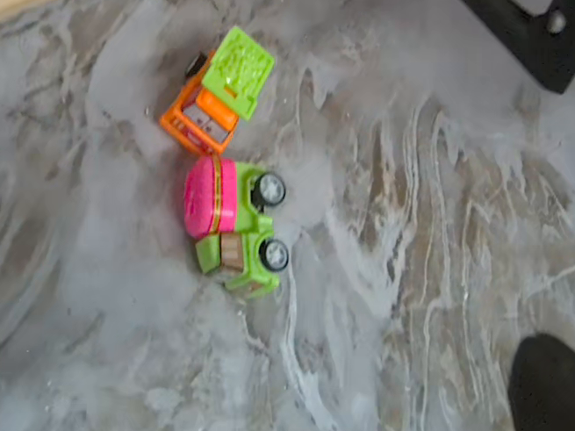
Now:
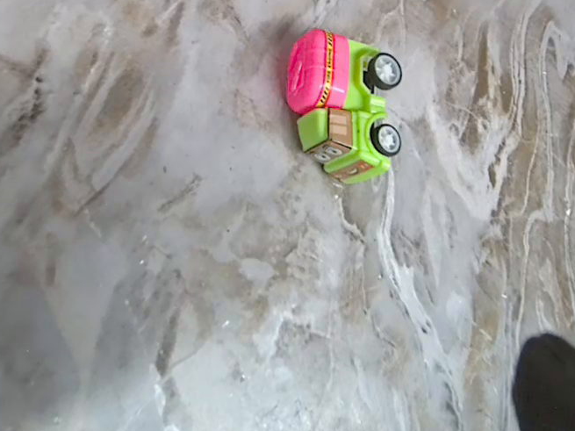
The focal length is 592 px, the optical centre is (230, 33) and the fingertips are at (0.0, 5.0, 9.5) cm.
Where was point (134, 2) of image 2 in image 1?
[37, 148]
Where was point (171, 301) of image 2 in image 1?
out of view
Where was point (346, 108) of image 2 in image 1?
[236, 231]
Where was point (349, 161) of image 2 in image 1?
[244, 281]
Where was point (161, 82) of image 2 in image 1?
[65, 223]
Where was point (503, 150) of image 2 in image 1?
[400, 244]
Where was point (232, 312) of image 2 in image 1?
out of view
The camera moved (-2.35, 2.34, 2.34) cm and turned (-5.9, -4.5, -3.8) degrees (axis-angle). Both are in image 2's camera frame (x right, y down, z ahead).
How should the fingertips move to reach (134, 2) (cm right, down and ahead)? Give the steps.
Same point in image 1: (37, 148)
Lens distortion: small, but non-square pixels can throw off triangulation
Estimated depth: about 21.4 cm
Right of the camera = (x - centre x) * depth / focal length = (134 - 230) * 21.4 / 592 = -3.5 cm
Down from the camera = (y - centre y) * depth / focal length = (2 - 33) * 21.4 / 592 = -1.1 cm
From the fingertips = (right, down, depth) - fingertips = (-3.5, -1.1, 21.4) - (0.0, 5.0, 9.5) = (-3.5, -6.1, 11.9) cm
If I closed now, would that point be between the fingertips? no
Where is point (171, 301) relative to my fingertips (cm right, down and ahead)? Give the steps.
Same point in image 1: out of view, so can't triangulate
Estimated depth: about 18.7 cm
Right of the camera: about -1.9 cm
Down from the camera: about 7.9 cm
From the fingertips = (right, down, depth) - fingertips = (-1.9, 7.9, 18.7) - (0.0, 5.0, 9.5) = (-1.9, 2.9, 9.2) cm
If I closed now, would that point be between the fingertips? no
